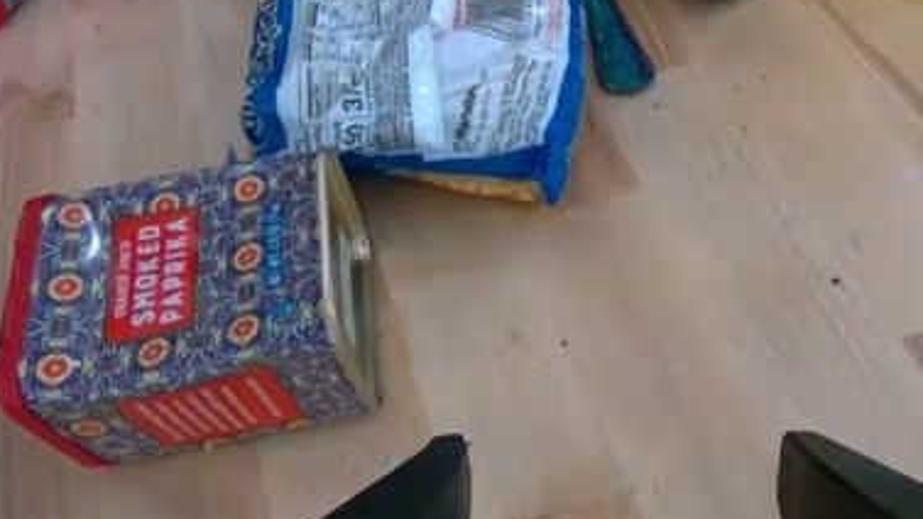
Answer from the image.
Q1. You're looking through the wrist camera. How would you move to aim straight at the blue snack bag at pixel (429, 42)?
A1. You'd go 5.3 centimetres left and 5.6 centimetres up.

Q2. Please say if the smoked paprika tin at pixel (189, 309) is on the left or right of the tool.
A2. From what I can see, left.

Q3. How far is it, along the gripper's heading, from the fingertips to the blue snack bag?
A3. About 16.5 centimetres along the axis.

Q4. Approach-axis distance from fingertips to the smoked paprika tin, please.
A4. Something like 8.4 centimetres.

